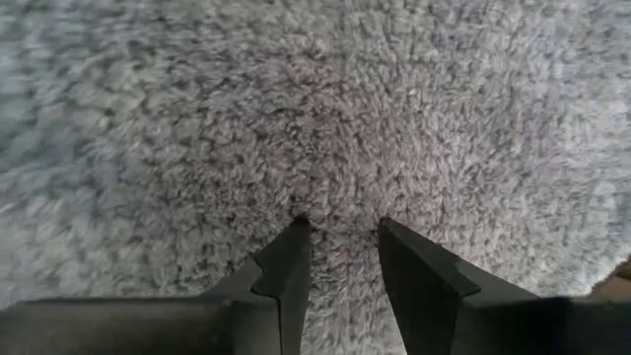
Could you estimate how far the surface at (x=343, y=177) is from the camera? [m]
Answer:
0.105 m
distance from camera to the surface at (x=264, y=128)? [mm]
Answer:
95 mm
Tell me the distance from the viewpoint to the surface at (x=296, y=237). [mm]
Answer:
88 mm
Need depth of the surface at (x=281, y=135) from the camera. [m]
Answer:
0.097 m
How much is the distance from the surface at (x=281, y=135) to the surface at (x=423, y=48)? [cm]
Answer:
5.3 cm
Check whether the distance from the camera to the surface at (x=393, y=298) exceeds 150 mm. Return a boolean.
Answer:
False
